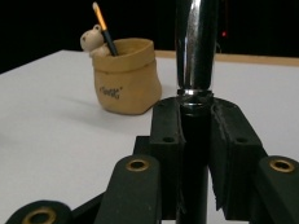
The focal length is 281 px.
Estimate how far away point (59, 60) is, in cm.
62.7
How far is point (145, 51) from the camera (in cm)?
31.9
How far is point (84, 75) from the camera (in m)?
0.512
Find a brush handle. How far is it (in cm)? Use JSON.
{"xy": [109, 40], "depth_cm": 34.3}
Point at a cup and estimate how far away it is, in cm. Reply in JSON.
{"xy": [127, 75], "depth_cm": 31.9}
